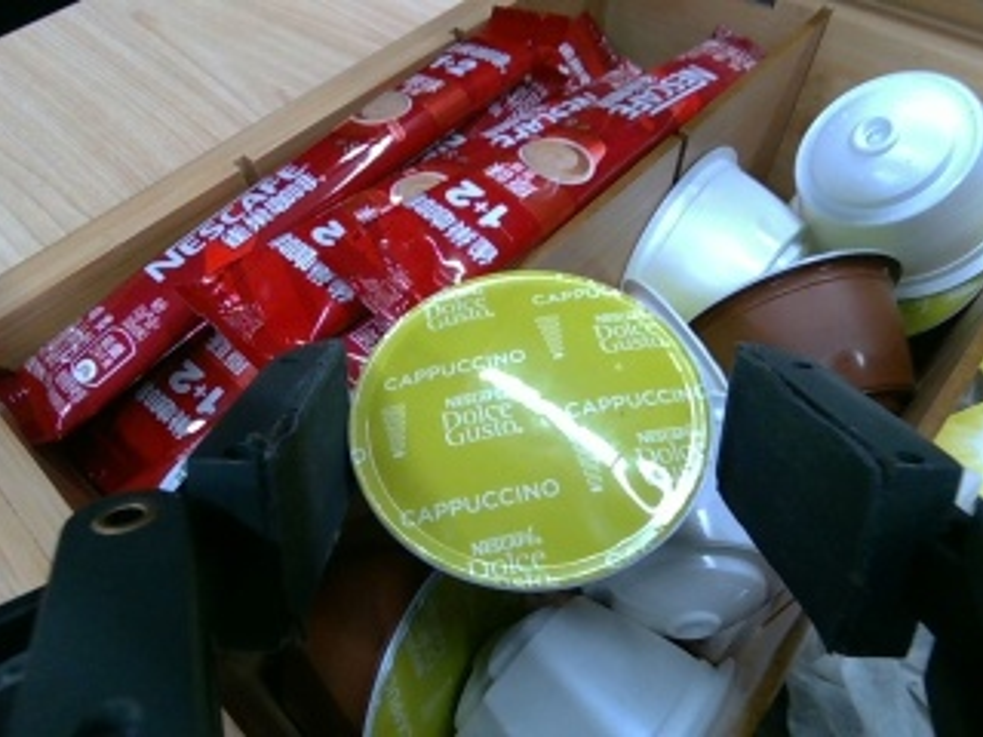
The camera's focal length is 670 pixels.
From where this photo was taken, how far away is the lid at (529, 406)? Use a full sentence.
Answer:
The lid at (529, 406) has a depth from the camera of 0.084 metres.
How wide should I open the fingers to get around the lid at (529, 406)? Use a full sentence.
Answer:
The breadth of the lid at (529, 406) is about 0.045 metres.
